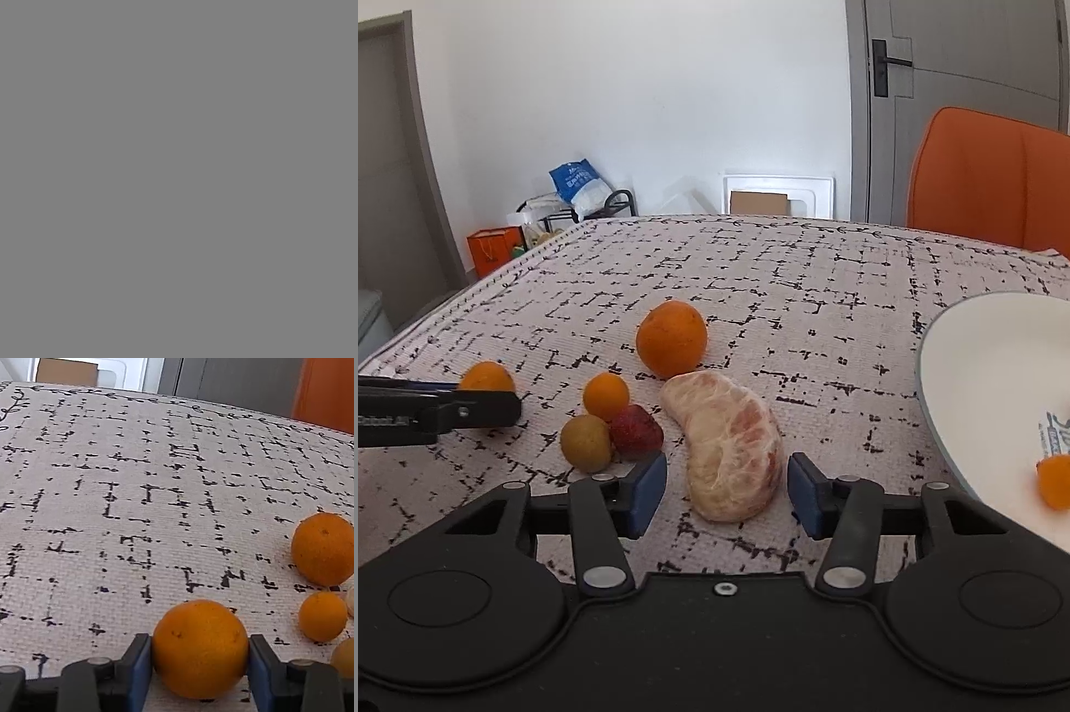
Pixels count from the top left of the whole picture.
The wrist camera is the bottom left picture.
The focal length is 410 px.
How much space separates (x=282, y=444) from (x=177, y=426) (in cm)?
10.8

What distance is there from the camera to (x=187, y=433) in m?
0.371

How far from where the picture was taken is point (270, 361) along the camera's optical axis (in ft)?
5.125

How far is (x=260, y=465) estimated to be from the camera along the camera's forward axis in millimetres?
340

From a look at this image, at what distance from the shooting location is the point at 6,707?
0.249 feet

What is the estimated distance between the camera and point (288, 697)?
0.098 meters

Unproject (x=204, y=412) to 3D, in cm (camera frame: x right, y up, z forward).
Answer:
(2.8, 13.2, 43.0)

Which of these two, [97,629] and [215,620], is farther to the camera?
[97,629]

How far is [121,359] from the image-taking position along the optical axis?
1.516 m

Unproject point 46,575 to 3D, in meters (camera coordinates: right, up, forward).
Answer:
(-0.063, -0.019, 0.191)

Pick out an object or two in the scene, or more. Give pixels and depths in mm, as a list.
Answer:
- tablecloth (74, 521): 229 mm

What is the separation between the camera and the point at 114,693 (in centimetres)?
9.7

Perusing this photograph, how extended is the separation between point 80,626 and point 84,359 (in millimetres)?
1549

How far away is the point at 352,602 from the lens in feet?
0.698

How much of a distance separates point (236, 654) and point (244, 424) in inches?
13.05

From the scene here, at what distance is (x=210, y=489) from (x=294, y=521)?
0.206 feet

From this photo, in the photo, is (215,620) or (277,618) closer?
(215,620)

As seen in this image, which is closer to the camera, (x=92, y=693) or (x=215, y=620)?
(x=92, y=693)
